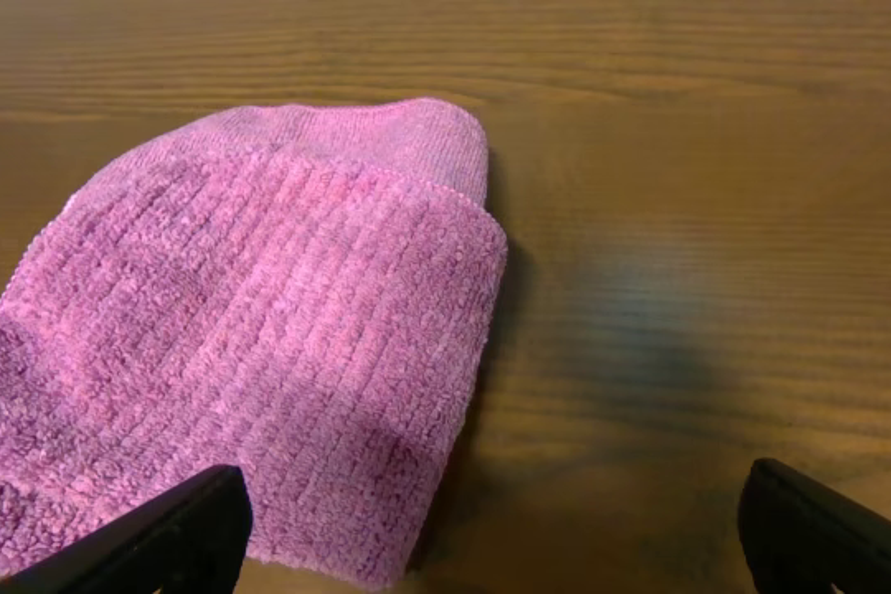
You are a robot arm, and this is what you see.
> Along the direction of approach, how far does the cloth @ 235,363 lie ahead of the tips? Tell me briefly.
The gripper's remaining advance to be level with the cloth @ 235,363 is 2.4 inches.
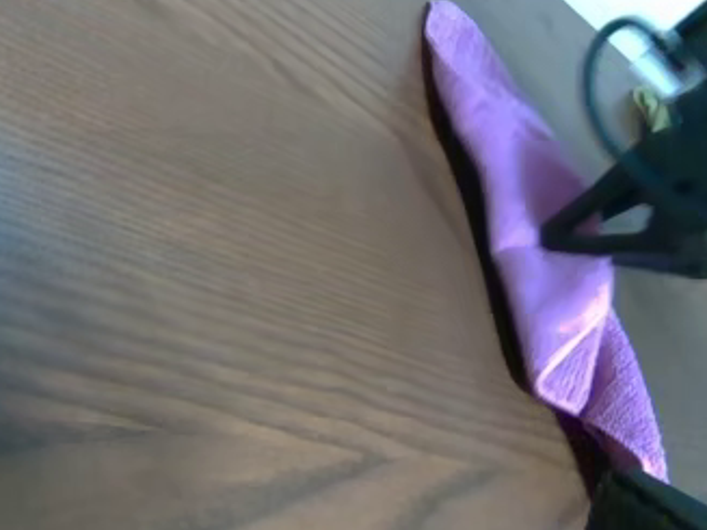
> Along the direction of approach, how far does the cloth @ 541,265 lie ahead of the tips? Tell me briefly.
The gripper's remaining advance to be level with the cloth @ 541,265 is 10.7 inches.
